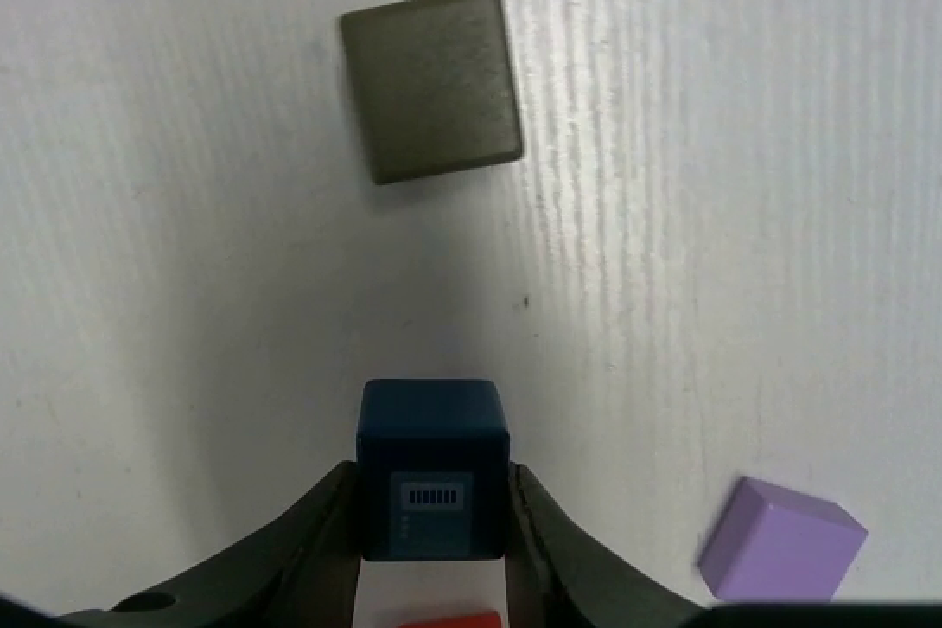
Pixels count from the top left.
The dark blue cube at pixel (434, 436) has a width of 1.1 inches.
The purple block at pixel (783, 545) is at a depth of 6.6 inches.
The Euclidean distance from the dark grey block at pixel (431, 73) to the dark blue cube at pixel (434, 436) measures 2.6 inches.
